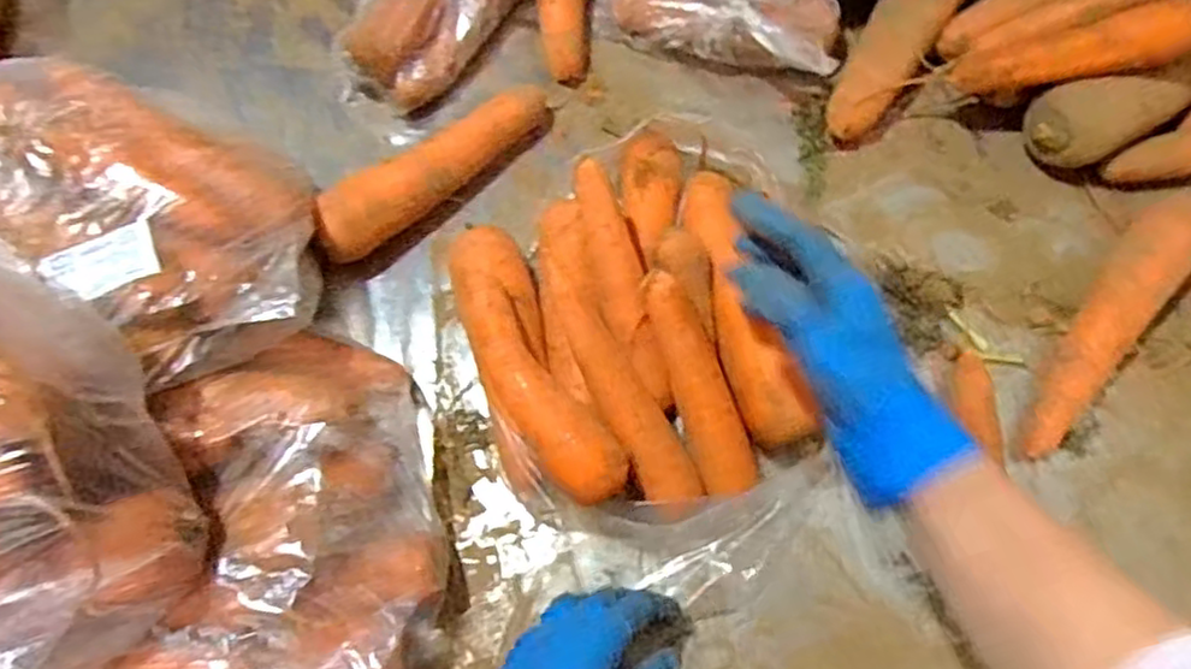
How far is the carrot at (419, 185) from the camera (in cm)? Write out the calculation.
Opposite edges: (318, 241), (544, 93)
Physical size ≈ 19.9 cm
Apparent size = √((544 − 318)² + (241 − 93)²) = 270 px
Focal length ≈ 810 px
Distance = focal length × physical size / apparent size = 810 × 19.9 / 270 = 59.7 cm
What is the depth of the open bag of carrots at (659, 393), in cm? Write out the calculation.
Opposite edges: (579, 159), (702, 596)
Physical size ≈ 29.3 cm
Apparent size = √((702 − 579)² + (596 − 159)²) = 454 px
Distance = focal length × physical size / apparent size = 810 × 29.3 / 454 = 52.3 cm
